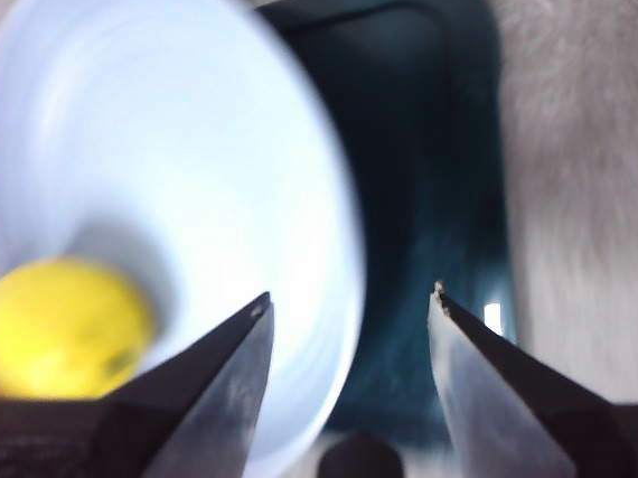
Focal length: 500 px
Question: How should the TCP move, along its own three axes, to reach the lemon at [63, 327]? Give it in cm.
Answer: left: 11.1 cm, down: 4.0 cm and forward: 6.0 cm

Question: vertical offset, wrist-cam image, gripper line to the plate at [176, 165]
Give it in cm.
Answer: up: 1.4 cm

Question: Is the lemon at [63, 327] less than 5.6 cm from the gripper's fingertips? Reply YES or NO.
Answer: NO

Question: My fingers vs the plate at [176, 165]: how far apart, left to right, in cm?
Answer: left: 7.3 cm

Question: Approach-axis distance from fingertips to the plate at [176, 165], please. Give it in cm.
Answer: 9.6 cm

